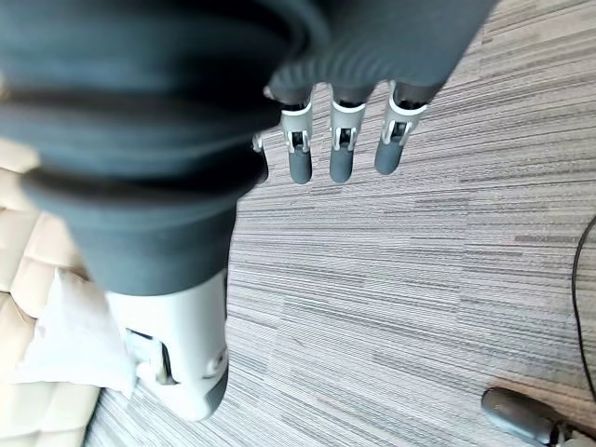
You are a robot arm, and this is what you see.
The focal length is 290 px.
Taking depth into account, what's the distance between the surface at x=389, y=120 and the surface at x=517, y=197? (Unit: millimeters)
623 millimetres.
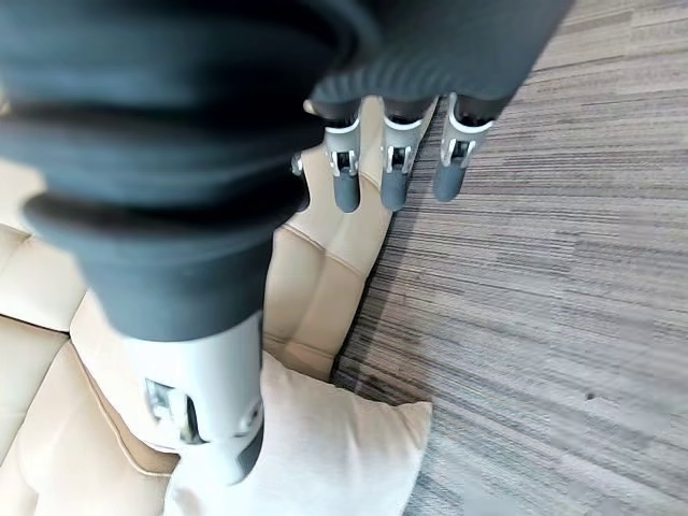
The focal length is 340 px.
Taking depth into account, what's the distance between the surface at x=500, y=117 and the surface at x=327, y=367? (Unit: millimeters)
688 millimetres.
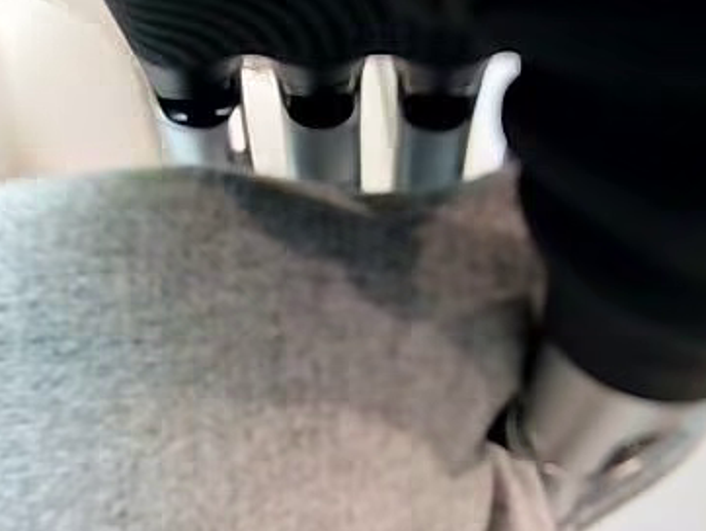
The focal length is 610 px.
Taking depth into account, what's the distance between the surface at x=383, y=6 and the surface at x=445, y=18? (Unit: millimeters)
9 millimetres.
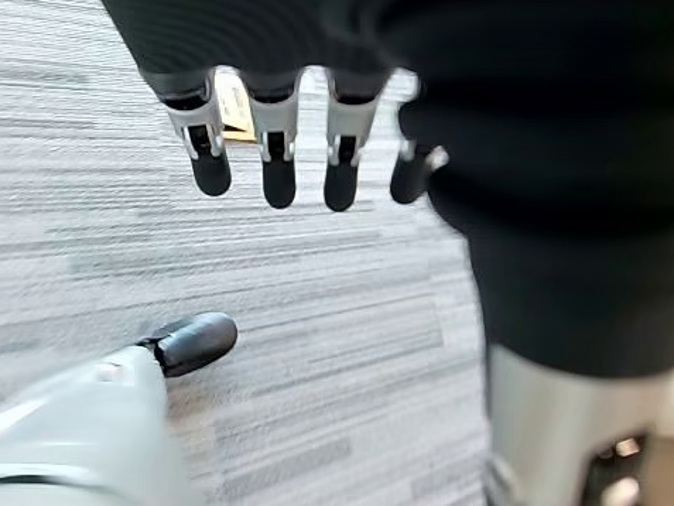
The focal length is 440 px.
Taking depth into account, what's the distance between the surface at x=344, y=475 and the surface at x=457, y=451? (Unit: millimeters)
243 millimetres.
